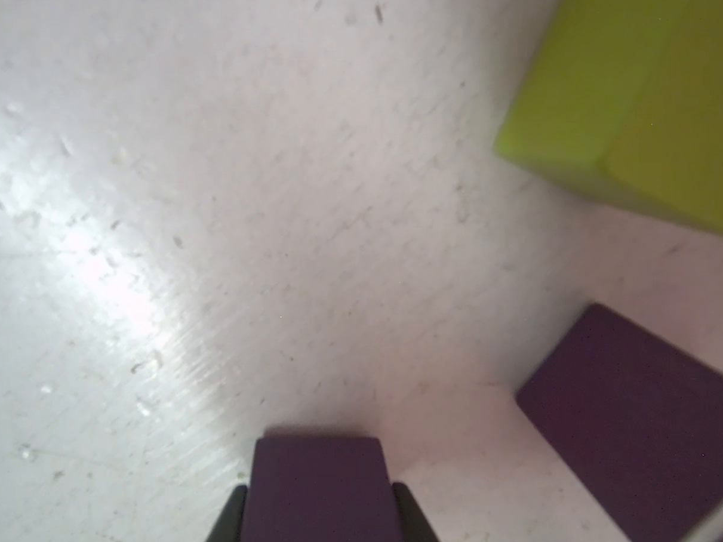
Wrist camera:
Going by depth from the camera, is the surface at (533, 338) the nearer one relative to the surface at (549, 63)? no
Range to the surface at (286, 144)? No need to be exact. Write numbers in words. eight centimetres
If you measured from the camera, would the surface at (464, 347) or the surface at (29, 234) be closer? the surface at (29, 234)
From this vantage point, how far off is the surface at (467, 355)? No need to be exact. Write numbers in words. ten centimetres
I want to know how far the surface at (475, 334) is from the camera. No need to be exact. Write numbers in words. ten centimetres
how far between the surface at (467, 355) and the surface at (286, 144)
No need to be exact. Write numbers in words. six centimetres
